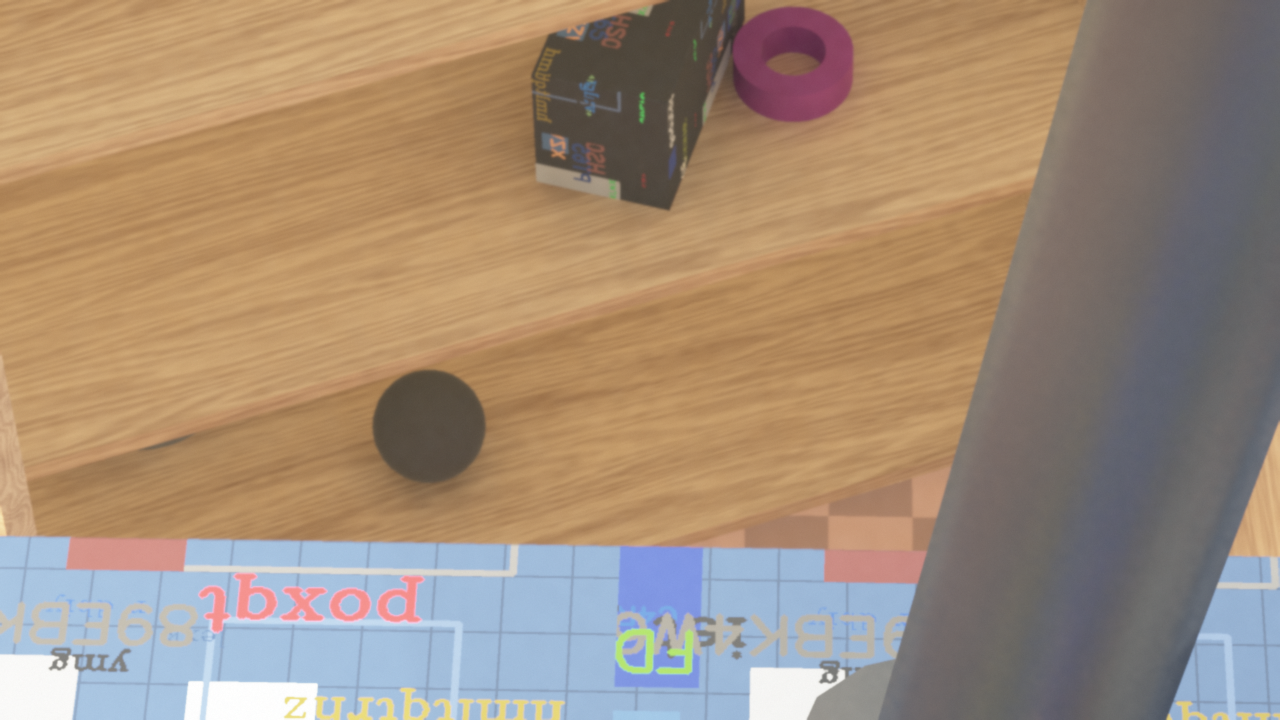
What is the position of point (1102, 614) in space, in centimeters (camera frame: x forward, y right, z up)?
(97.7, 9.6, -5.3)

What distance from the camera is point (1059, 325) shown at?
3.016 ft

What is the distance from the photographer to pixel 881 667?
1125 mm

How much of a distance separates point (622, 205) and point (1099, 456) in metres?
1.32

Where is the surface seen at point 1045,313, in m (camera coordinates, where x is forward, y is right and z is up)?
(0.922, 0.080, 0.009)

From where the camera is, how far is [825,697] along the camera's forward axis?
113.5 centimetres

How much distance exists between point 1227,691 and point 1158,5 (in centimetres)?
51.6

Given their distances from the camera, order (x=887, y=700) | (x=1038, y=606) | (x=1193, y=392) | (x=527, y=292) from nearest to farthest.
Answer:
1. (x=1193, y=392)
2. (x=1038, y=606)
3. (x=887, y=700)
4. (x=527, y=292)

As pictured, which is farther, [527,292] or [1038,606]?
[527,292]

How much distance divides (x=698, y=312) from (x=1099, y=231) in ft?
5.18

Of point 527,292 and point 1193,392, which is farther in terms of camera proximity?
point 527,292

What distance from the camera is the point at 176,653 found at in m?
1.35

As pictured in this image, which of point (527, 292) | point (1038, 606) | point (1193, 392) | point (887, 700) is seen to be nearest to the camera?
point (1193, 392)

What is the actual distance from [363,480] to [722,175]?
277 mm

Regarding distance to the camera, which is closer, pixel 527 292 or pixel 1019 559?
pixel 1019 559

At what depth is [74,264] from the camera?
2230 millimetres

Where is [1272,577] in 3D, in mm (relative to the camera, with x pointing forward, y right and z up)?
(1356, 183, -63)

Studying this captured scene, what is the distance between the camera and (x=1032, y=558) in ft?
3.18

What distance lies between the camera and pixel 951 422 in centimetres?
242.1

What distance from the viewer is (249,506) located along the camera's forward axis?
239.5 centimetres

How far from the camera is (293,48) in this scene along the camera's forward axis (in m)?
2.04

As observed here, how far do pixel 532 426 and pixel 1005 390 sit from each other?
58.35 inches

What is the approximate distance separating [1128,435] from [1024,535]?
46 mm
